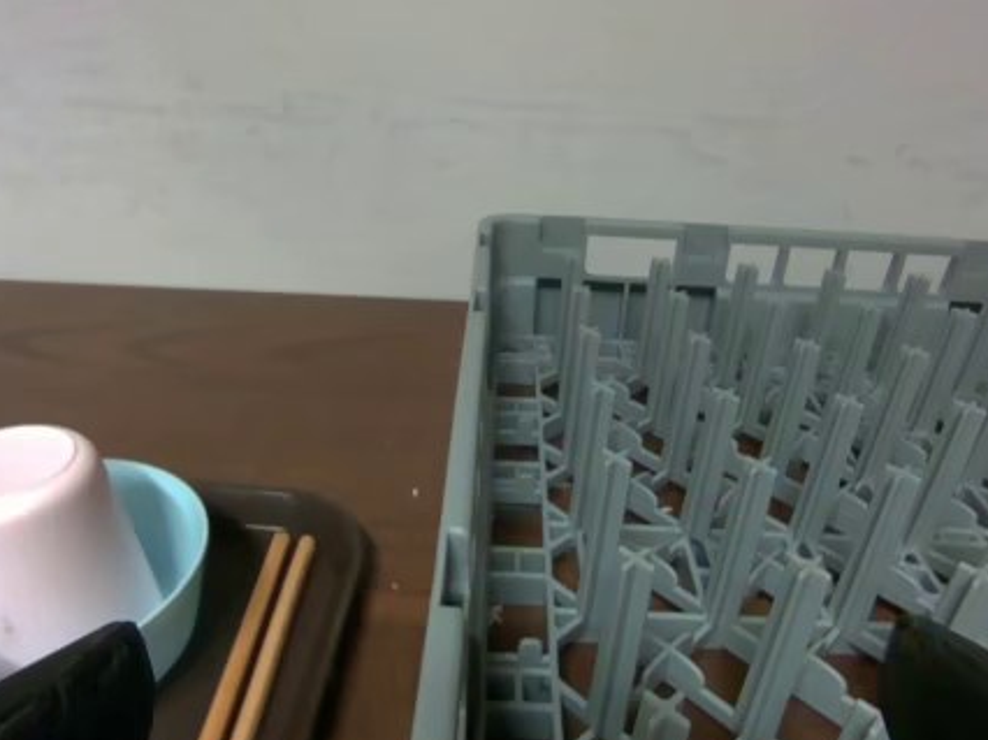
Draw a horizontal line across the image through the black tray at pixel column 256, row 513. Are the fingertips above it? no
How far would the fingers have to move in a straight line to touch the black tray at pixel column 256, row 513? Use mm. 297
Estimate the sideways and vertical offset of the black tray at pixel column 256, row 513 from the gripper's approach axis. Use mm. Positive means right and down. -120, 127
